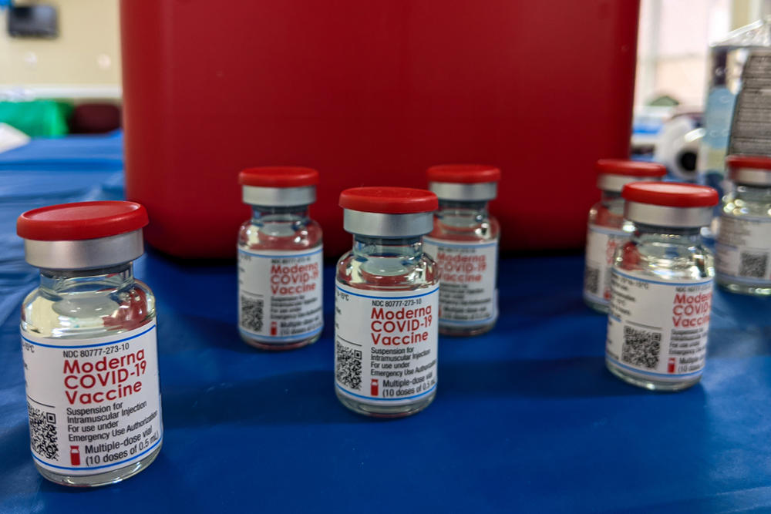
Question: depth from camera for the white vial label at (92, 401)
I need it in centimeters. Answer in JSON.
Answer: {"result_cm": 14.1}

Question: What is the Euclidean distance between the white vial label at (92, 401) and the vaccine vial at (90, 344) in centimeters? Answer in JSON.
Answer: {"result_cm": 1.0}

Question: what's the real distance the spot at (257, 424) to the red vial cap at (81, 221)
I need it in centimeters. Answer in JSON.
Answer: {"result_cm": 5.3}

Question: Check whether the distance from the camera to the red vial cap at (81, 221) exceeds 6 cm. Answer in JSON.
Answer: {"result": true}

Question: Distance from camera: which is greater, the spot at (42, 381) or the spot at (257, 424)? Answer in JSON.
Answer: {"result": "spot at (257, 424)"}

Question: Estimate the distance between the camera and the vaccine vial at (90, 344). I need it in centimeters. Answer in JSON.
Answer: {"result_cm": 14.0}

